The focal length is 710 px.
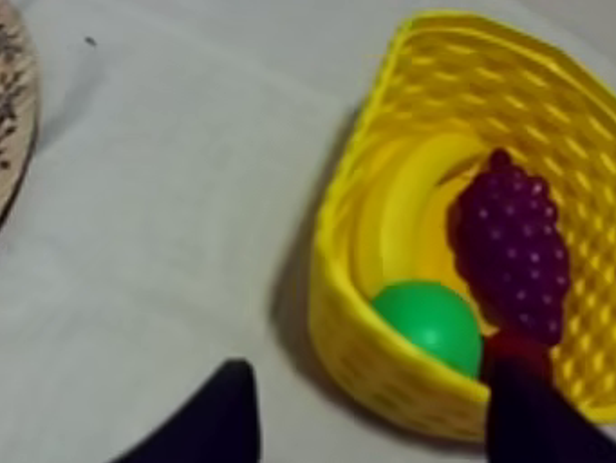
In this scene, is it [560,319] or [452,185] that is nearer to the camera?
[560,319]

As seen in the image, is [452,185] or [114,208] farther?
[452,185]

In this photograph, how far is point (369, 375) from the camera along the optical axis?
0.299 meters

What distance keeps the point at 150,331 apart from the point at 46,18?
21.8 centimetres

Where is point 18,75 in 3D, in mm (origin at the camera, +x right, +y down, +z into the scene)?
(-170, -89, 379)

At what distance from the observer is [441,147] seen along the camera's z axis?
0.429 metres

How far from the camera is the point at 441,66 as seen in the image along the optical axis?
390 millimetres

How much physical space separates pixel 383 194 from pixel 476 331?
0.107 metres

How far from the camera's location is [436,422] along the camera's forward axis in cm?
31.0

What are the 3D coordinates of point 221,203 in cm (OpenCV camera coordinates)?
(-4.8, -1.5, 39.0)

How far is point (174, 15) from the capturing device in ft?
1.462

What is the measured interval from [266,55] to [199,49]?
44 millimetres

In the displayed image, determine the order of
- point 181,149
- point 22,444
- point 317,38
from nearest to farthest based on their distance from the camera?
point 22,444
point 181,149
point 317,38

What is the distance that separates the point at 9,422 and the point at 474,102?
31.5cm

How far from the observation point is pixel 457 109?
1.376 ft

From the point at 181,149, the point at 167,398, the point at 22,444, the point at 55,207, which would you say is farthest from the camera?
the point at 181,149

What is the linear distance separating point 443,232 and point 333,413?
132 mm

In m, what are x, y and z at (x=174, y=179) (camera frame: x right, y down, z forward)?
(-0.075, -0.028, 0.389)

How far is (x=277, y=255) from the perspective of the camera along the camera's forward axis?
1.263 ft

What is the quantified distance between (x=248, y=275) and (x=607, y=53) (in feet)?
1.274

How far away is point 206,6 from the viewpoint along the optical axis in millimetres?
457

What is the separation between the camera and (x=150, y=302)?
0.352m

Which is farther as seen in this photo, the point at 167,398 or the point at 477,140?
the point at 477,140
